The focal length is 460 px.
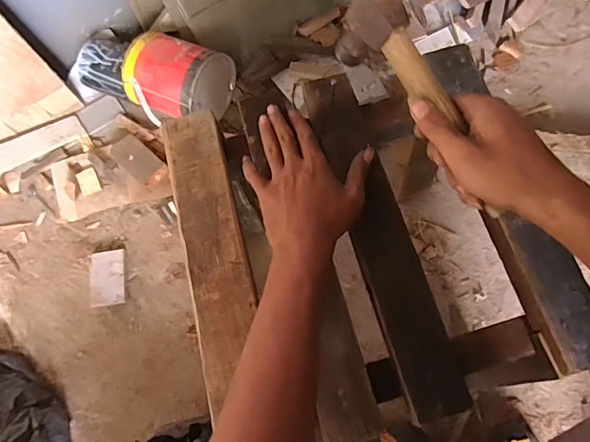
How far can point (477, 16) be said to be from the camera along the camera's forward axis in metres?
0.968

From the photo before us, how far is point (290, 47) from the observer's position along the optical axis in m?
0.969

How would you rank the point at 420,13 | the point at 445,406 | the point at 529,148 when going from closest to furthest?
the point at 529,148 < the point at 445,406 < the point at 420,13

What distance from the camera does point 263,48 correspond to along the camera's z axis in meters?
0.976

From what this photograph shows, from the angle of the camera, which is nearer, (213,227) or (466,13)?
(213,227)

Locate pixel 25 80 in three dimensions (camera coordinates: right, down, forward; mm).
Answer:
(-510, -269, 862)

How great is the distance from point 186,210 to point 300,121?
15.4 cm

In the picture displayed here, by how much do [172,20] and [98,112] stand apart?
0.826 ft

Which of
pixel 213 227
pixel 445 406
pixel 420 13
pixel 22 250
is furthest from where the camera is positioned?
pixel 420 13

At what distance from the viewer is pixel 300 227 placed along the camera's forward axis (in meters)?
0.431

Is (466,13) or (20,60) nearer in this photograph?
(20,60)

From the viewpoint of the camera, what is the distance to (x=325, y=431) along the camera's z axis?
424mm

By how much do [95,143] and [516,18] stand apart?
95.5 centimetres

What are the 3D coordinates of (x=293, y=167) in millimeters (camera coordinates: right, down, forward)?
(-2, -57, 470)

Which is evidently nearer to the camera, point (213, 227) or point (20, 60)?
point (213, 227)

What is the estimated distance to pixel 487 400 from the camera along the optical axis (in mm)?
775

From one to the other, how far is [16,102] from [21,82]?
0.149 feet

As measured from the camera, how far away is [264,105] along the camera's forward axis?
527 millimetres

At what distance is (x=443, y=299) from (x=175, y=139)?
0.561 meters

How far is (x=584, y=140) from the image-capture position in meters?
0.850

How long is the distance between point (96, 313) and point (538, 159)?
0.778 metres

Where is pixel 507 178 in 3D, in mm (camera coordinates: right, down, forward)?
(150, -31, 320)

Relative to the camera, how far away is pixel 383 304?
45.2 centimetres
